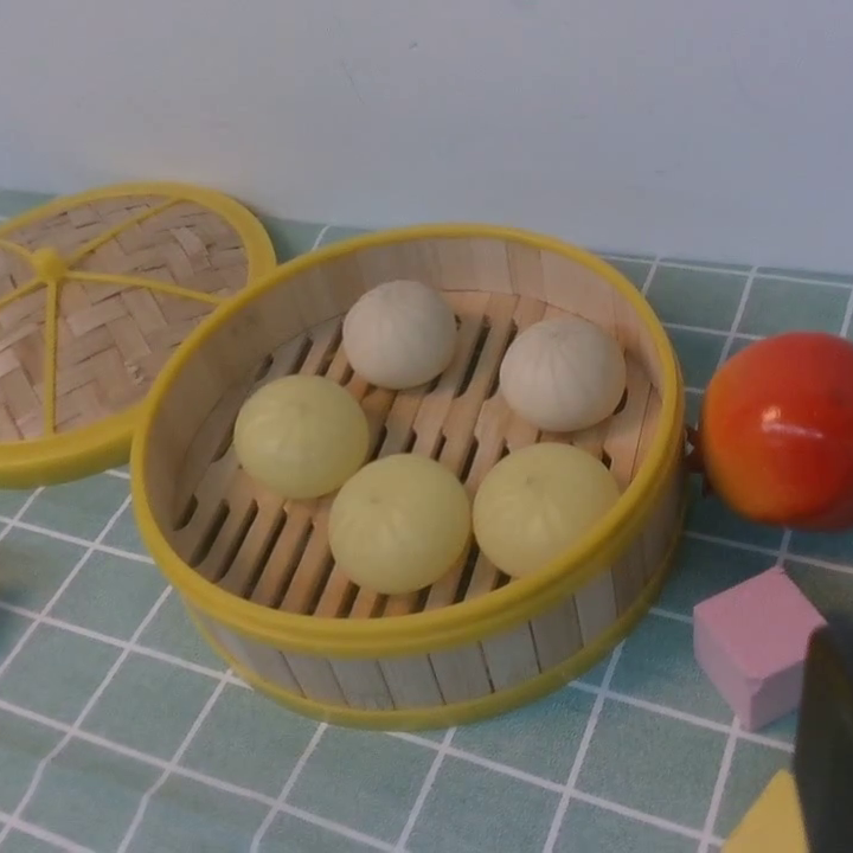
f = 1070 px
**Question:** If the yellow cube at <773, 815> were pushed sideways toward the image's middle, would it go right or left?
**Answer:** Left.

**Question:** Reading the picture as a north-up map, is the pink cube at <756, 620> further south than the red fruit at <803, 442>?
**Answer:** Yes.

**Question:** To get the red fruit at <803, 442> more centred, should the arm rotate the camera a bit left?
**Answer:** No.

